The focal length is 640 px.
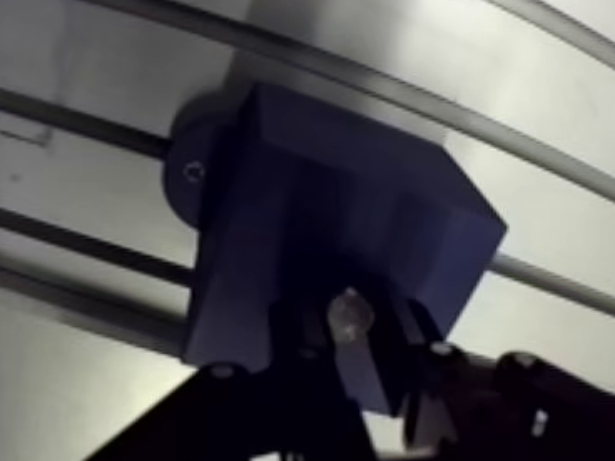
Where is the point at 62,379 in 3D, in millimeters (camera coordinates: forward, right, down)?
(267, -109, 67)

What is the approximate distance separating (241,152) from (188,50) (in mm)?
58

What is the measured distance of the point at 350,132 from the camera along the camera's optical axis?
0.670 ft

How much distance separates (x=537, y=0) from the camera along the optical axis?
0.717ft

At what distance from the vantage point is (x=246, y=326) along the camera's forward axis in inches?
7.19

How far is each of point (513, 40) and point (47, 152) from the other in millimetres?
180

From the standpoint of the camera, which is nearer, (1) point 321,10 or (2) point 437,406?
(2) point 437,406

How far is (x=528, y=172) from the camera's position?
0.247 meters

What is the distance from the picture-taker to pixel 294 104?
0.208 metres

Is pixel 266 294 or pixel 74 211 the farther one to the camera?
pixel 74 211

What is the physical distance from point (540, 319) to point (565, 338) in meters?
0.020

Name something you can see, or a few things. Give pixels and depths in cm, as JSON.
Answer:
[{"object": "silvery metal bolt", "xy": [350, 318], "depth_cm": 17.2}, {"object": "dark blue faceted block", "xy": [338, 233], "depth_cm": 17.4}]

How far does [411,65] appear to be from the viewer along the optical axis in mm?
224

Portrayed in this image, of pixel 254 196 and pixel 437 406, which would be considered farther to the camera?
pixel 254 196

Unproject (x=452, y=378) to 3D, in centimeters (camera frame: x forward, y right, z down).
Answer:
(12.8, 3.0, 3.0)

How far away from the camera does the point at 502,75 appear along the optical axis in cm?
22.8

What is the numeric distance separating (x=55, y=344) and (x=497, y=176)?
0.196 metres

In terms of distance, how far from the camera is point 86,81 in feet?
0.714
